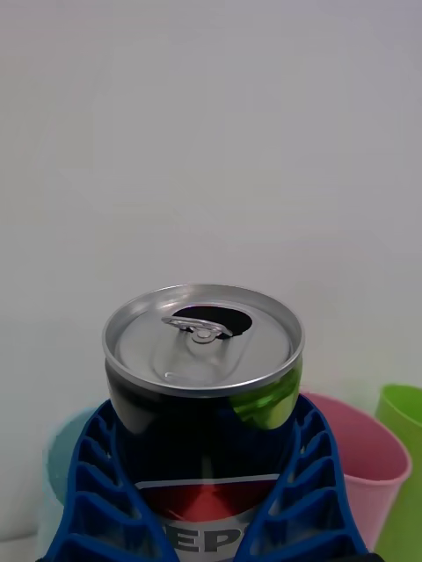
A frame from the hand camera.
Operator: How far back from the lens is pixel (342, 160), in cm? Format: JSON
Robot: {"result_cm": 46.2}
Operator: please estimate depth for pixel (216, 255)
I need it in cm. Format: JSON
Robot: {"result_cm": 43.0}
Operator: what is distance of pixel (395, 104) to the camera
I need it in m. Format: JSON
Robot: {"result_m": 0.473}
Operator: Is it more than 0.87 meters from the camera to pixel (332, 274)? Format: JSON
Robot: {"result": false}
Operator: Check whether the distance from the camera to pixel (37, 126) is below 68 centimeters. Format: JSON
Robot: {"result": true}
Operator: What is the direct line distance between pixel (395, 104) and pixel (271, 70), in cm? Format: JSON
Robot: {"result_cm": 19.5}
